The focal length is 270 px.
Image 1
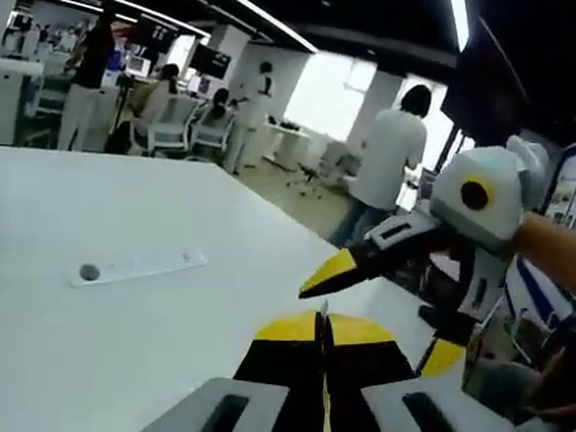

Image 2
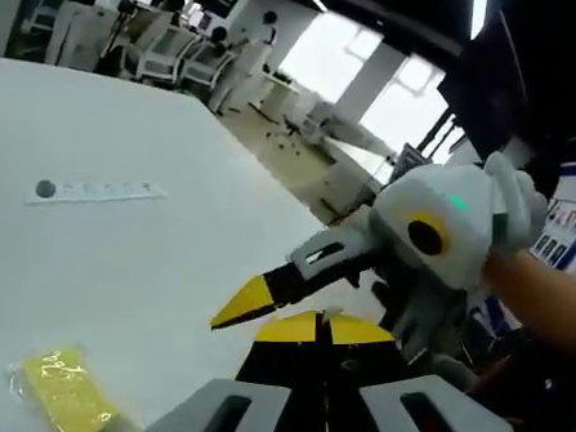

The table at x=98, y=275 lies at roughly 0.30 m from the camera.
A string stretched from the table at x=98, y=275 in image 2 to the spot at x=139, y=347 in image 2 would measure 0.11 m.
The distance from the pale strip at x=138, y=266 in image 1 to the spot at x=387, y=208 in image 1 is 1.82 m.
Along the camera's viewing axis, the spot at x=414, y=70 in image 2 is 4.02 m out.
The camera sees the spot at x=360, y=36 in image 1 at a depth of 3.70 m.
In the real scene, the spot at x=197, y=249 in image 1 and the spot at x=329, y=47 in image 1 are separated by 5.58 m, point to point.
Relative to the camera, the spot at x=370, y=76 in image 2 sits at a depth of 4.40 m.
